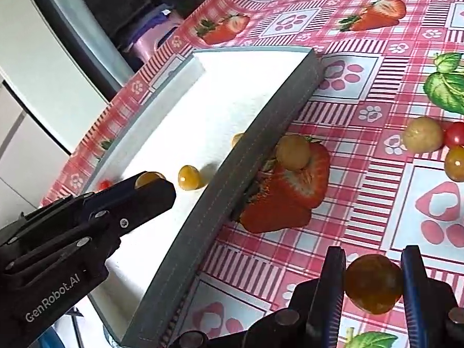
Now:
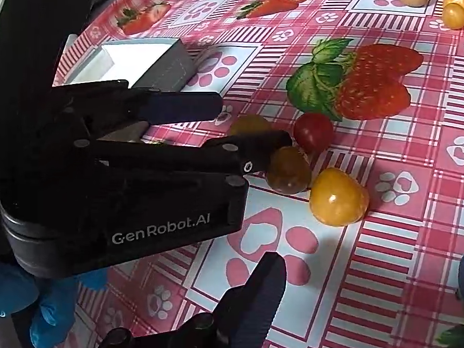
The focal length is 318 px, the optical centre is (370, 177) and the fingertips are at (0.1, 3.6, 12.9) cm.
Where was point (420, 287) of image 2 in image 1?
out of view
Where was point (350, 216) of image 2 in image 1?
out of view
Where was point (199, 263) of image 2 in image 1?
[393, 229]
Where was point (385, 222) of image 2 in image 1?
out of view
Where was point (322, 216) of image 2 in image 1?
out of view
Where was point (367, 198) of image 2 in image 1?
out of view
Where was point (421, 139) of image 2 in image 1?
out of view
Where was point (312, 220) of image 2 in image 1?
out of view
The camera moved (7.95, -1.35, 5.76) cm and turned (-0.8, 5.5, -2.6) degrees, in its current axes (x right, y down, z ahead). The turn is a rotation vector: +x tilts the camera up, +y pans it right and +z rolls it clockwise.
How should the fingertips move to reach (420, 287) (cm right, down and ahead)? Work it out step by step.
Match in image 1: out of view, so can't triangulate
Depth ≈ 12.2 cm
Right of the camera ≈ 2.0 cm
Down from the camera ≈ 4.5 cm
From the fingertips = (right, down, depth) - fingertips = (2.0, 4.5, 12.2) - (0.1, 3.6, 12.9) = (1.9, 0.9, -0.7) cm
Between the fingers? yes
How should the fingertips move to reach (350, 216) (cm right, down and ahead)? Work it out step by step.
Match in image 1: out of view, so can't triangulate
Depth ≈ 12.8 cm
Right of the camera = (x - centre x) * depth / focal length = (350 - 370) * 12.8 / 318 = -0.8 cm
Down from the camera = (y - centre y) * depth / focal length = (216 - 177) * 12.8 / 318 = 1.6 cm
From the fingertips = (right, down, depth) - fingertips = (-0.8, 1.6, 12.8) - (0.1, 3.6, 12.9) = (-0.9, -2.0, -0.1) cm
Between the fingers? no
